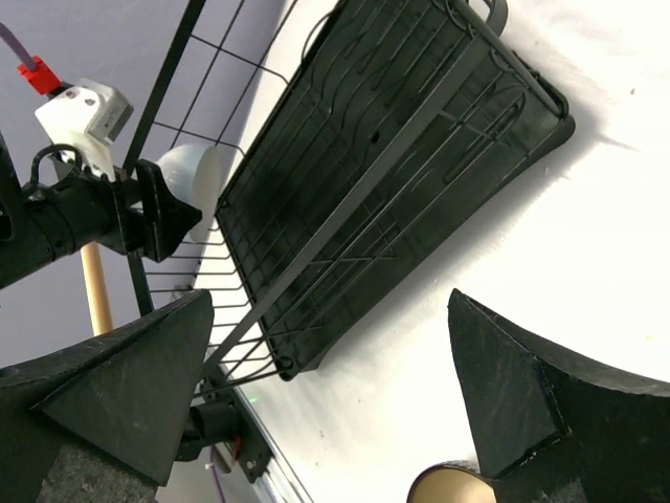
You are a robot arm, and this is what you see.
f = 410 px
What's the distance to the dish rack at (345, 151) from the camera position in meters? 0.477
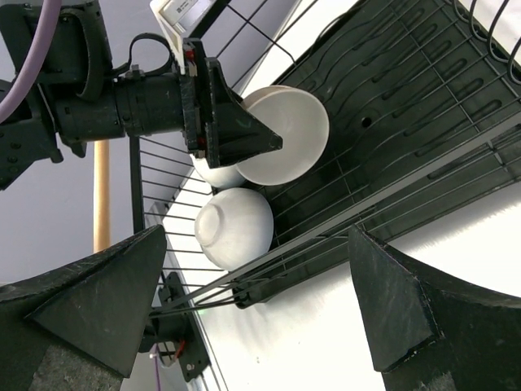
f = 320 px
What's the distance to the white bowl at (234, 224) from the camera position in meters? 0.394
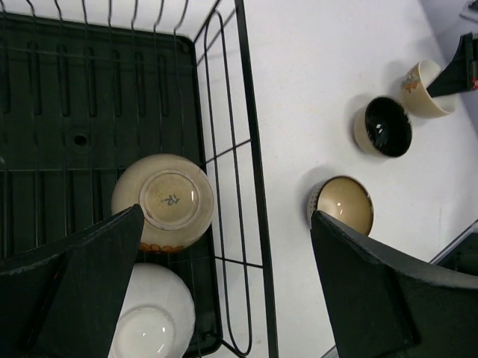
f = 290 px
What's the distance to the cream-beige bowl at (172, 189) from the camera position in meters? 0.290
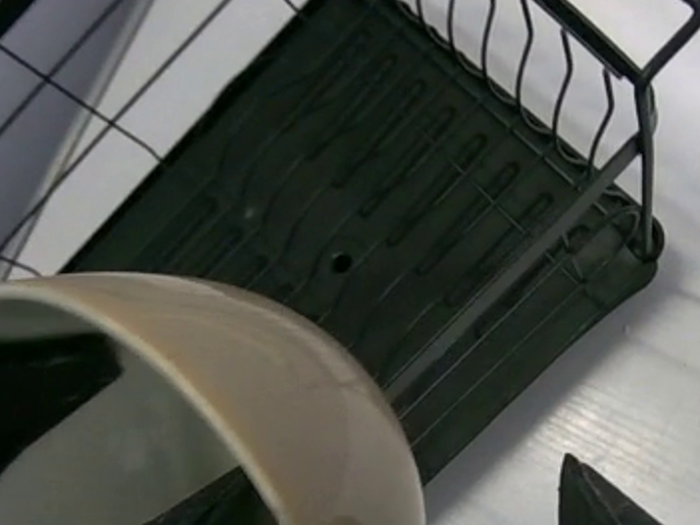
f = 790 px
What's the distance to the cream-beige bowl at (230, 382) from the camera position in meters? 0.123
